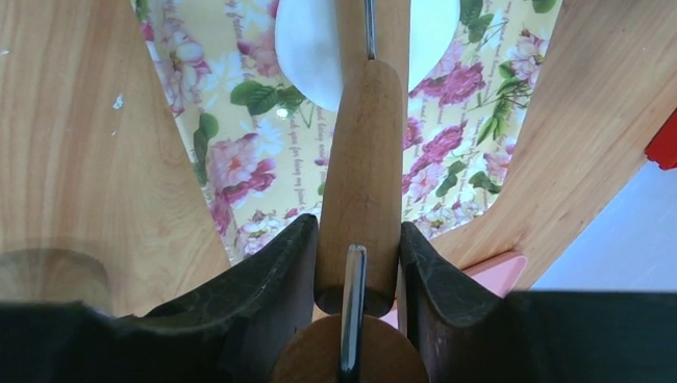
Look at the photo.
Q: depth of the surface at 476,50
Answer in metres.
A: 0.255 m
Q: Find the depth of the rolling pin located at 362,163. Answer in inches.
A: 5.7 in
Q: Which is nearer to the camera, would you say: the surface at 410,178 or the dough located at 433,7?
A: the dough located at 433,7
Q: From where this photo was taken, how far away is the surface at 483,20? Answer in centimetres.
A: 24.2 cm
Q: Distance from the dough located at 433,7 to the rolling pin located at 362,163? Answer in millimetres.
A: 109 mm
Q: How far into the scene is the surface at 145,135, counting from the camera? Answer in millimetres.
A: 210 mm
